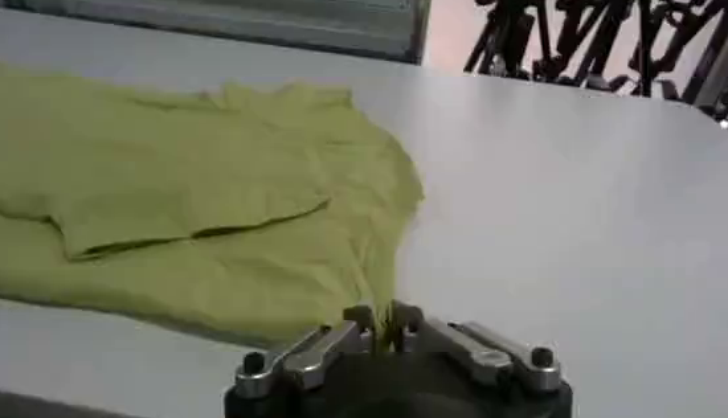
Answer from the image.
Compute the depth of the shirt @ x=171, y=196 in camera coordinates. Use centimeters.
31.3 cm.
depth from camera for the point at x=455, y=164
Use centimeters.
That's 39.8 cm.
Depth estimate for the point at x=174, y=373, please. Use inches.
I'd say 8.0 in.
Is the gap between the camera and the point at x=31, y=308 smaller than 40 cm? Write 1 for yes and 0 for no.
1
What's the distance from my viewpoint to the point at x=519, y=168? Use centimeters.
Close to 40.4 cm.
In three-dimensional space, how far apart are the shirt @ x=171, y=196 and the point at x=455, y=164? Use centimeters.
That's roughly 23.8 cm.
